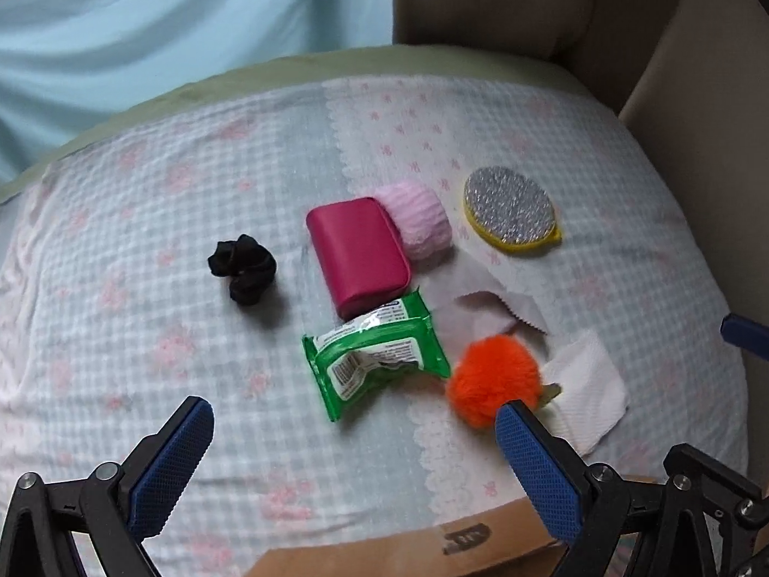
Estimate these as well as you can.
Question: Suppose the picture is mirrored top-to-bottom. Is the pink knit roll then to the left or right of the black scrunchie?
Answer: right

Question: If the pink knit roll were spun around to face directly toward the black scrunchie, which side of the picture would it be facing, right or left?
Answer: left

